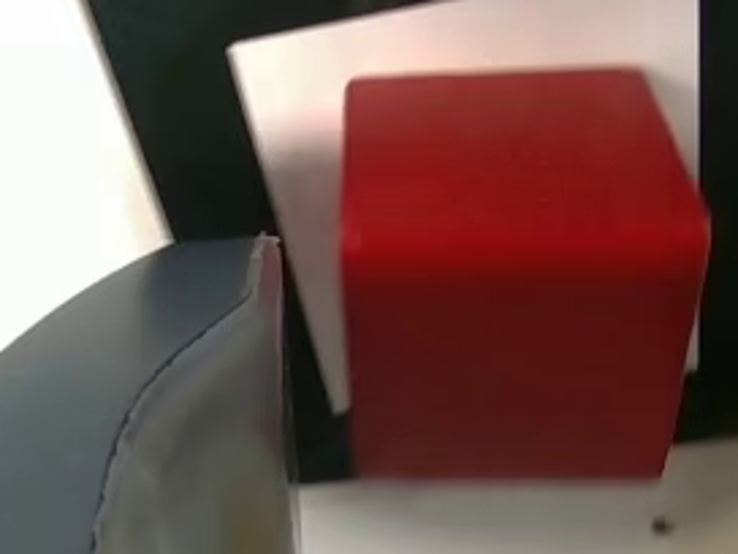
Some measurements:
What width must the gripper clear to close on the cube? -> 1.6 inches
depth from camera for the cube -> 4.6 inches
